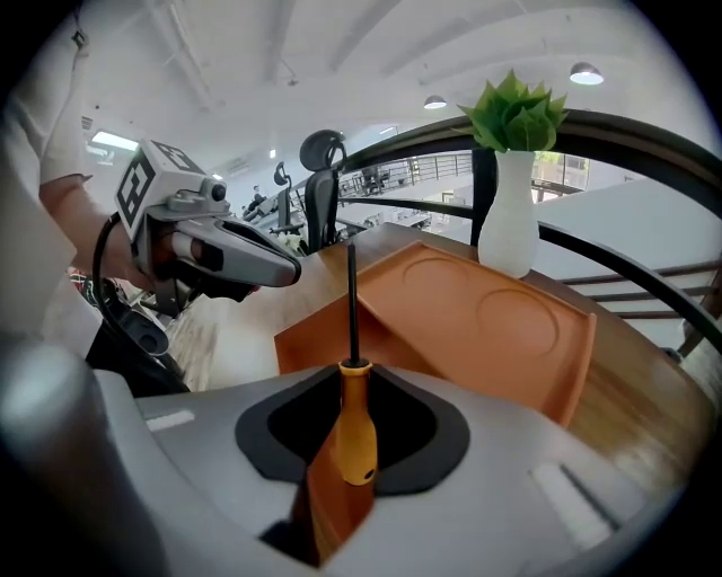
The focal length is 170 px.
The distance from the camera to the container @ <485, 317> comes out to 138 mm.
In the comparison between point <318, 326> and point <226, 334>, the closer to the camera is point <318, 326>.
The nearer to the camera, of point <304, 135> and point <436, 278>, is point <436, 278>.
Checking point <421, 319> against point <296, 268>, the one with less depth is point <296, 268>.
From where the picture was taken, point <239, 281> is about 125 mm away.
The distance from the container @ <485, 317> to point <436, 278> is 75 mm.
